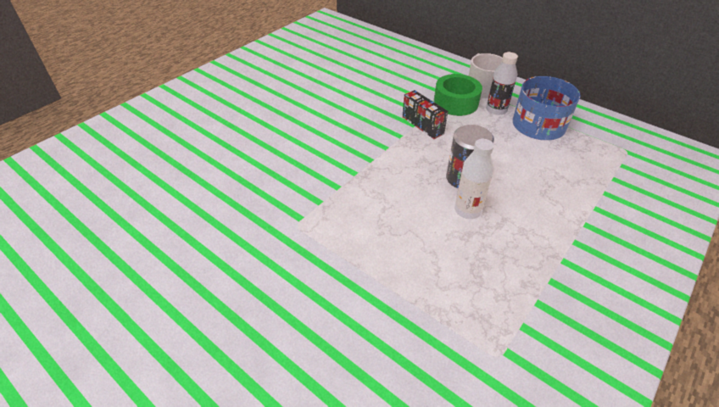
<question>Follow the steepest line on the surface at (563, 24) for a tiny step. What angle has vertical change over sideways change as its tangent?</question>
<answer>90 degrees</answer>
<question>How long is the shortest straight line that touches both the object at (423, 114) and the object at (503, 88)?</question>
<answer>146mm</answer>
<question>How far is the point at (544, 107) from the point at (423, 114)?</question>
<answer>250mm</answer>
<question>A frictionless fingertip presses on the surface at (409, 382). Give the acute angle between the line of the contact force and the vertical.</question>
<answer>0 degrees</answer>
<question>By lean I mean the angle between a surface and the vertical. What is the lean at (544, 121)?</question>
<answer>0 degrees</answer>
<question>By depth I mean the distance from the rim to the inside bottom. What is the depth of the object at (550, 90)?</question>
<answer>85mm</answer>
